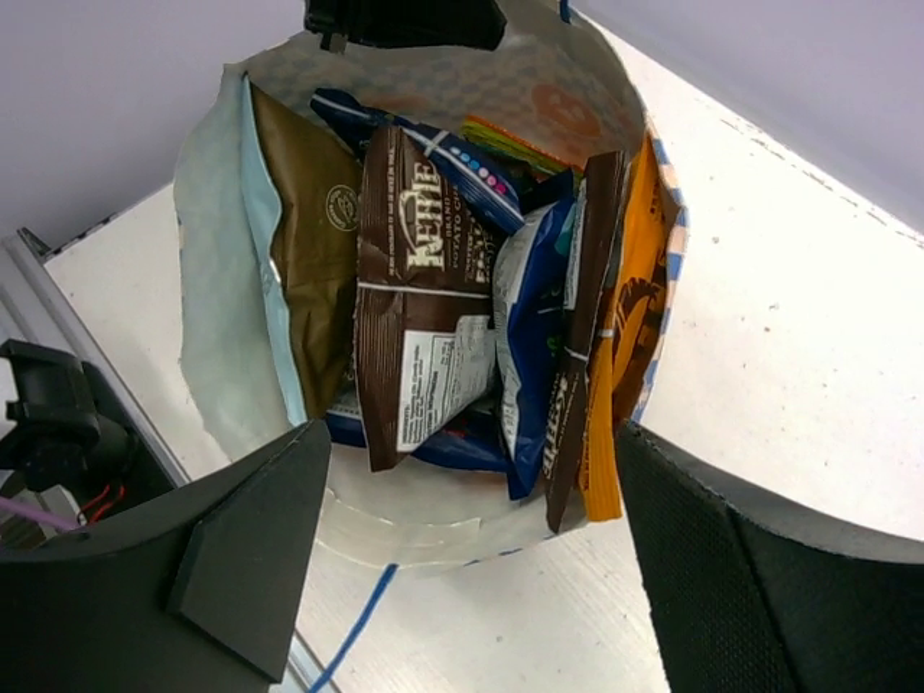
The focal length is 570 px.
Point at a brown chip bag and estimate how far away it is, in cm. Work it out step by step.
Pixel: (425, 335)
Edge pixels: (425, 158), (425, 439)
Apparent span = 439 − 158 = 281 px
Actual span ≈ 14.1 cm
Distance = focal length × actual span ÷ apparent span = 570 × 14.1 ÷ 281 = 28.6 cm
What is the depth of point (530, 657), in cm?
43.4
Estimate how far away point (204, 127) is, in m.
0.27
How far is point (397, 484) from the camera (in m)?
0.34
